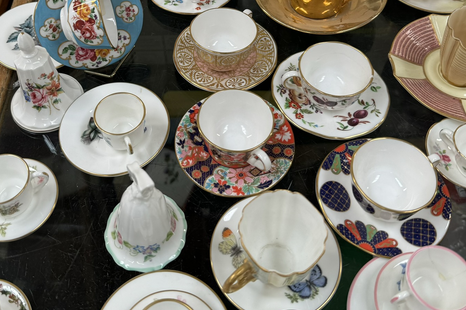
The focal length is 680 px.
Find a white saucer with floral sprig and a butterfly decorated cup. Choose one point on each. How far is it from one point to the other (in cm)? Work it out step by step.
White saucer with floral sprig: at (330, 119), depth ~ 44.3 cm
Butterfly decorated cup: at (278, 240), depth ~ 39.8 cm
Gap across the image ~ 8.1 cm
Depth gap = 44.3 - 39.8 = 4.5 cm
Straight-line distance = sqrt(gap across the image**2 + depth gap**2) = sqrt(8.1**2 + 4.5**2) = 9.3 cm
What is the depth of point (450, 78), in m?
0.45
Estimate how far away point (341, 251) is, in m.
0.40
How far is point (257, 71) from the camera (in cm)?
46.9
